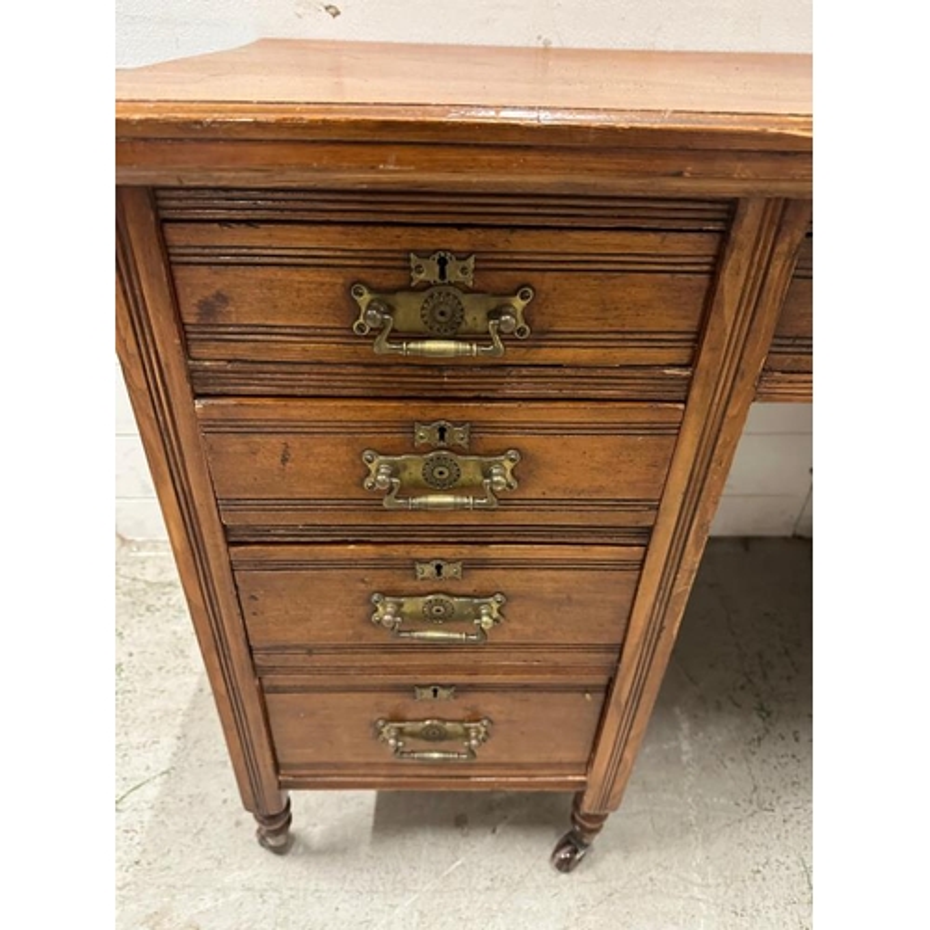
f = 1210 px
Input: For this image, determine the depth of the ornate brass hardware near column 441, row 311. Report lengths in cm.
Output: Around 73.1 cm
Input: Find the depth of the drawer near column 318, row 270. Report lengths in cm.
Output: Around 72.4 cm
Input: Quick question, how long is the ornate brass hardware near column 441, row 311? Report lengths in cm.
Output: Around 9.7 cm
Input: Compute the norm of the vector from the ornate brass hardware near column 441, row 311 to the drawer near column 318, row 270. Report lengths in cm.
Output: Around 7.7 cm
